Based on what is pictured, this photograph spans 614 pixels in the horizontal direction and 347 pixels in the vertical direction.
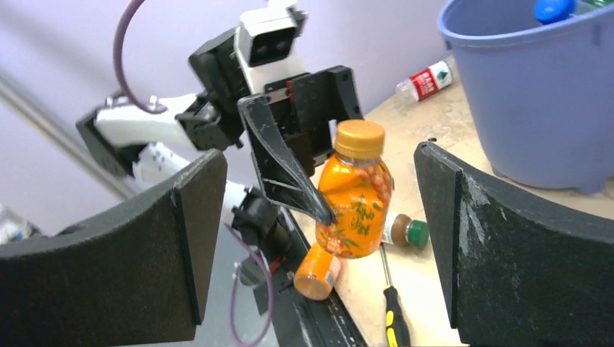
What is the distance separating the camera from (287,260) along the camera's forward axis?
1.975ft

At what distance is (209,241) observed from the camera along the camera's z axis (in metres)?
0.12

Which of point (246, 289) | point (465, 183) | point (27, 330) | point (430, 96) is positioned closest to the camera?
point (27, 330)

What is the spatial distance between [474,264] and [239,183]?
82.0 cm

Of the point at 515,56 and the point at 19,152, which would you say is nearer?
the point at 515,56

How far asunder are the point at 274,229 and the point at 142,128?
283 mm

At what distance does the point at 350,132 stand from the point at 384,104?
28.22 inches

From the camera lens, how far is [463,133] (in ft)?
2.23

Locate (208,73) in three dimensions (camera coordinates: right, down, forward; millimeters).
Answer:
(-105, -105, 314)

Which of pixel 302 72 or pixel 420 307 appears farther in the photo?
pixel 420 307

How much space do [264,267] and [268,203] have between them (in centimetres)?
13.4

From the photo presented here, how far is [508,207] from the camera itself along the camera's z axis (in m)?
0.07

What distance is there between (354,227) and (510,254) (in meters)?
0.18

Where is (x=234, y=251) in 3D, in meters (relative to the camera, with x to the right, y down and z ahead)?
(-0.172, 0.164, 0.695)

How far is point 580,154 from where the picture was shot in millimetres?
382

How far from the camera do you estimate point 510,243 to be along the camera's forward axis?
2.86 inches

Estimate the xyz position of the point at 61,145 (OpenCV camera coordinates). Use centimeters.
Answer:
(-52.8, -6.8, 65.2)

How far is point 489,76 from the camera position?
366 mm

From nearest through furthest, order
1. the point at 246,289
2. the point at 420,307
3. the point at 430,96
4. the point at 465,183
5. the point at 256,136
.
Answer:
the point at 465,183 → the point at 256,136 → the point at 420,307 → the point at 246,289 → the point at 430,96

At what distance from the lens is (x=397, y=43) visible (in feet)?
2.81

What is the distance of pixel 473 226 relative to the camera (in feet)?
0.29

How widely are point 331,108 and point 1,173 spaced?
816 mm

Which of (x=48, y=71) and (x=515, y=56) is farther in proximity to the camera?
(x=48, y=71)
